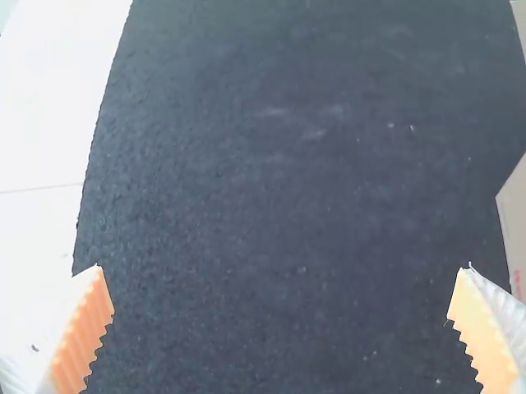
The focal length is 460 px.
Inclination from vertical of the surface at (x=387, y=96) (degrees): 88
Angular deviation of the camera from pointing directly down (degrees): 27
